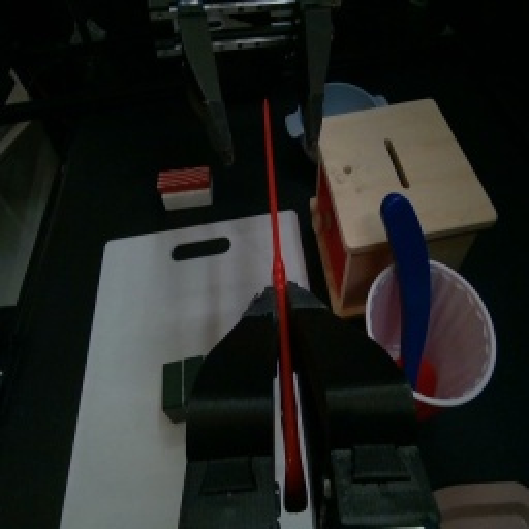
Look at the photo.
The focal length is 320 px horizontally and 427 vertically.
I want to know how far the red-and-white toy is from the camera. 18.4 inches
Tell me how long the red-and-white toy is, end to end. 3.0 inches
